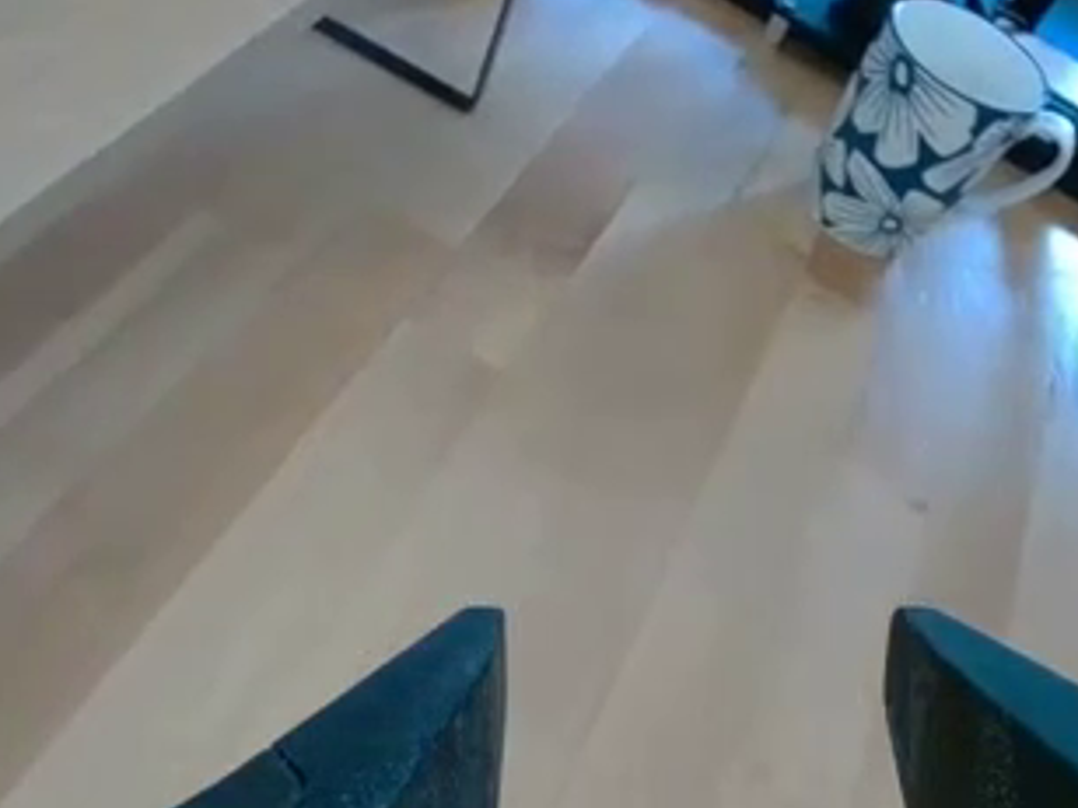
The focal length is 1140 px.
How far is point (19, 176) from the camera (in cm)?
25.1
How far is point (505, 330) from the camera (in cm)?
48.2
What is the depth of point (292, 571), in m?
0.383
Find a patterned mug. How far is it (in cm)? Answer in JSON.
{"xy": [946, 96], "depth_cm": 52.4}
